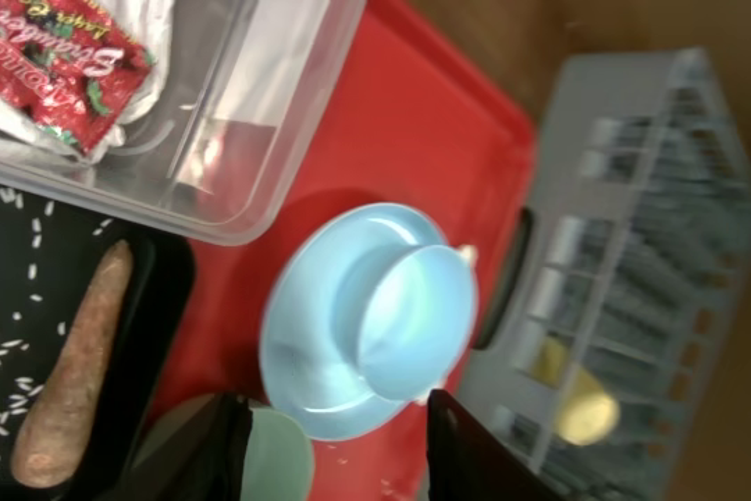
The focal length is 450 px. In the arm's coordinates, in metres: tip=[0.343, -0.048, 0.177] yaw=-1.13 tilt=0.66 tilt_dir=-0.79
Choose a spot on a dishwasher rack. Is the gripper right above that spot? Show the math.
Dishwasher rack: at (640, 185)
Where the gripper would land: (131, 244)
Error right in the picture ≈ 0.375 m
Error up in the picture ≈ 0.020 m
Picture right, in the arm's axes = (cos(yaw), sin(yaw)) = (cos(-1.13), sin(-1.13)) = (0.427, -0.904)
Picture up, in the arm's axes = (-sin(yaw), cos(yaw)) = (0.904, 0.427)
Move = error right · picture right + error up · picture up = 0.375 · (0.427, -0.904) + 0.020 · (0.904, 0.427) = (0.178, -0.330) m
New position = tip + move = (0.343, -0.048) + (0.178, -0.330) = (0.521, -0.378) m
Distance to move = √(0.178² + (-0.330)²) = 0.375 m
Lined up (within 0.02 m)? 0.375 ≥ 0.02, so no
